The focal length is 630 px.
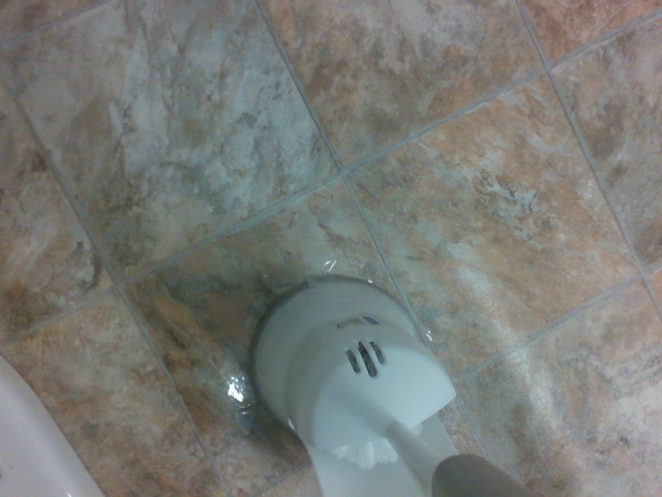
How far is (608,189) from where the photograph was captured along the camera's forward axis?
1.812 ft

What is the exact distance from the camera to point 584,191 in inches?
21.60

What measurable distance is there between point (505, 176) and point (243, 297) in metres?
0.243

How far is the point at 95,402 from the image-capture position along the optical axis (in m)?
0.492

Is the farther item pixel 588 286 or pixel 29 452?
pixel 588 286

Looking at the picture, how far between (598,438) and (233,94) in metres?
0.436

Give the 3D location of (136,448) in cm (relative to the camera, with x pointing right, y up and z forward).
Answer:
(-15.5, -16.4, 50.0)

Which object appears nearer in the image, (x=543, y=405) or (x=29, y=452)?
(x=29, y=452)

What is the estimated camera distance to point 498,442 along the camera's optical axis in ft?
1.808

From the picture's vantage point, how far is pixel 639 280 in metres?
0.563

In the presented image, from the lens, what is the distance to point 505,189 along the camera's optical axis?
21.12 inches

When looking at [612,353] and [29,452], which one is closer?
[29,452]

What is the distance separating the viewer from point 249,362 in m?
0.509

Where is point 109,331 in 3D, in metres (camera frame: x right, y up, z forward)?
(-0.173, -0.071, 0.490)

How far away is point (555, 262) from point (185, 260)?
315 mm

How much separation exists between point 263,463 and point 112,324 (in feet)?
0.545

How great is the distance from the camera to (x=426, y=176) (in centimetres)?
52.4

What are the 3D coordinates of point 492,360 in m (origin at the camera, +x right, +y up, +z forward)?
(0.139, -0.104, 0.545)

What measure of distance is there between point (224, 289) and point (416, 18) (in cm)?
26.9

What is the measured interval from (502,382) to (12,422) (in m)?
0.388

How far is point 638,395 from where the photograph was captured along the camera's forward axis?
571 millimetres
